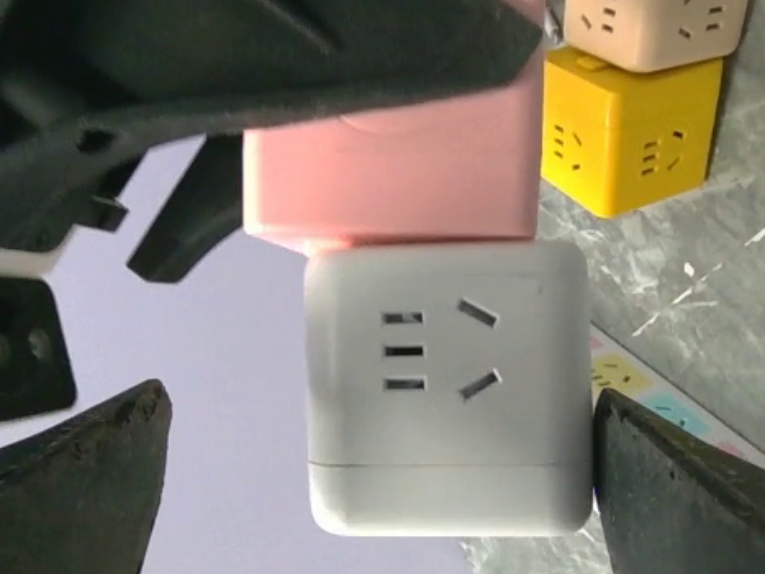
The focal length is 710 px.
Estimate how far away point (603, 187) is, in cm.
30.7
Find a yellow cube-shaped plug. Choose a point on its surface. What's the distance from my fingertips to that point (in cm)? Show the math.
Where the fingertips would meet: pixel (380, 401), depth ≈ 14.9 cm
Yellow cube-shaped plug: pixel (626, 120), depth ≈ 28.8 cm
Ahead = object depth − fingertip depth = 28.8 − 14.9 = 13.9 cm
Right of the fingertips ≈ 9.5 cm
Down from the fingertips ≈ -9.8 cm
Straight-line distance = √(ahead² + right² + down²) = √(13.9² + 9.5² + (-9.8)²) = 19.5 cm
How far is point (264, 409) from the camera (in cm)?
72.4
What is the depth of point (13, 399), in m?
0.188
